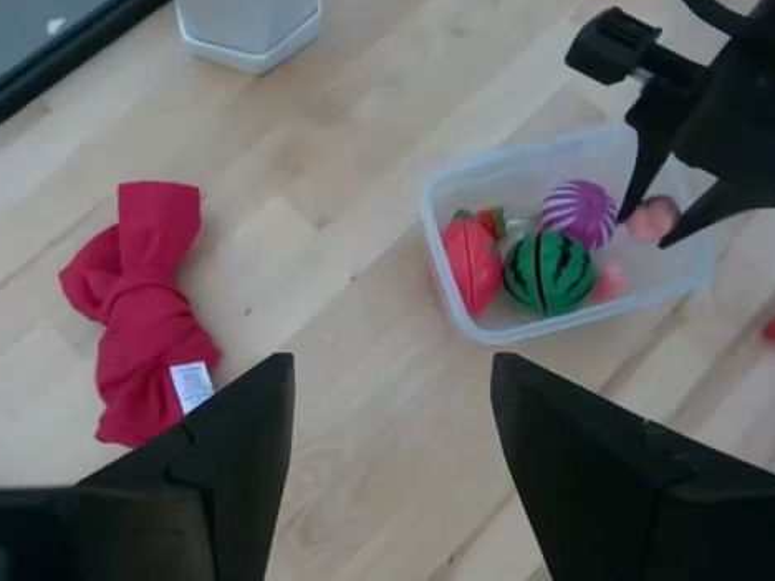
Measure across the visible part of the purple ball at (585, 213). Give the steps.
True size ≈ 5.2 cm
Edges: (548, 197), (615, 226)
Apparent size = sqrt((615 - 548)^2 + (226 - 197)^2) = 73 px
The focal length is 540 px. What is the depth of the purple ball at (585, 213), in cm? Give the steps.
Distance from the camera = focal length * true size / apparent size = 540 * 5.2 / 73 = 38.5 cm
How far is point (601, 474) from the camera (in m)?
0.068
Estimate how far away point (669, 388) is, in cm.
39.7
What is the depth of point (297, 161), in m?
0.440
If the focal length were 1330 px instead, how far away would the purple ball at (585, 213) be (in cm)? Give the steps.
Distance from the camera = focal length * true size / apparent size = 1330 * 5.2 / 73 = 94.7 cm
